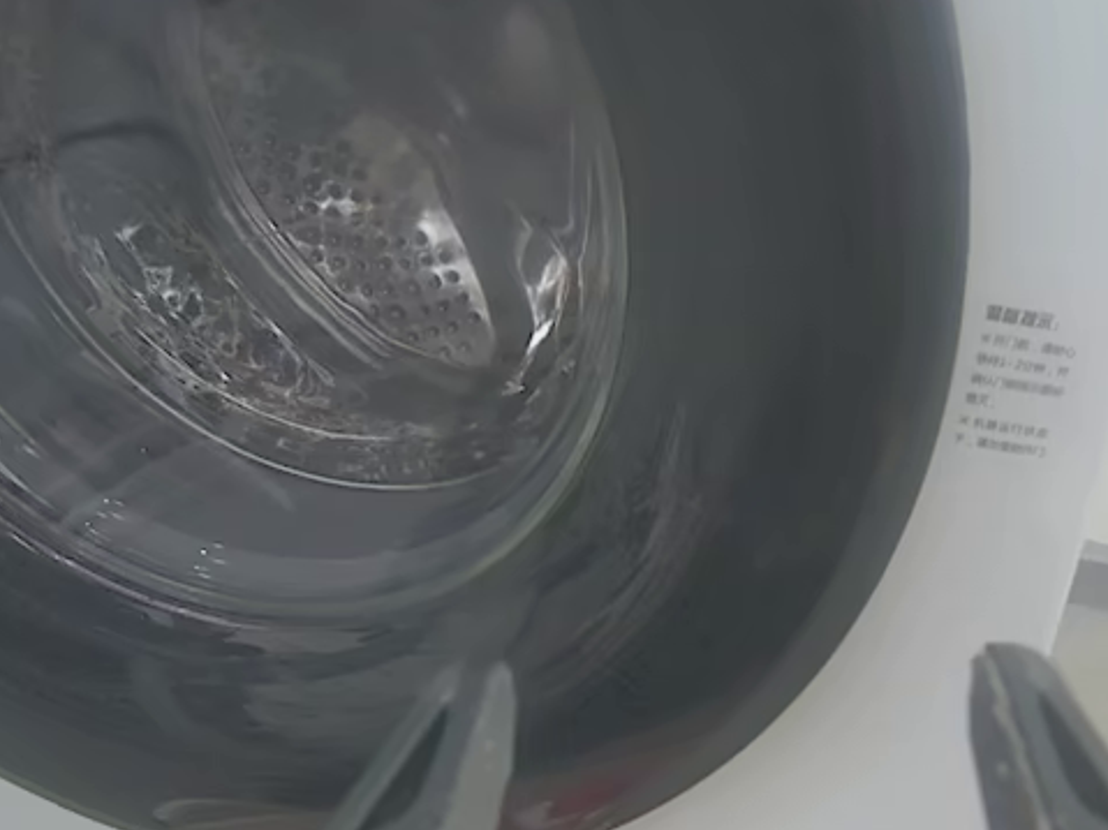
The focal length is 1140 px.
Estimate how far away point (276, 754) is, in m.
0.423
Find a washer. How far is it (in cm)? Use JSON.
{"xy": [318, 149], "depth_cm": 37.7}
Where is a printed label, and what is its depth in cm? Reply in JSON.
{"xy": [1016, 380], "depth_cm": 32.4}
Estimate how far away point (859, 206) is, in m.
0.259
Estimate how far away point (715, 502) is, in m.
0.308
